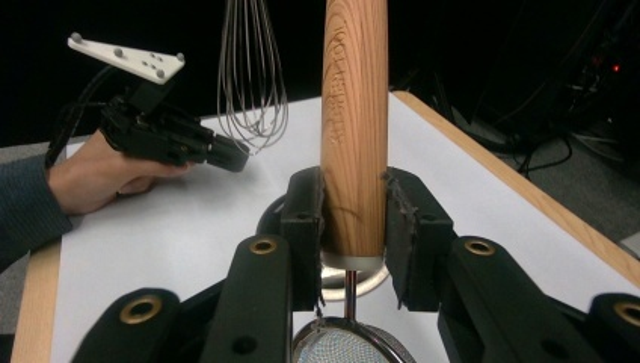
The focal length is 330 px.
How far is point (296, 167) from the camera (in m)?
0.425
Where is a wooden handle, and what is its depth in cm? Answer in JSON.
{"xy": [353, 68], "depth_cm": 10.4}
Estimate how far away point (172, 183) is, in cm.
39.2
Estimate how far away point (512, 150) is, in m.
1.523
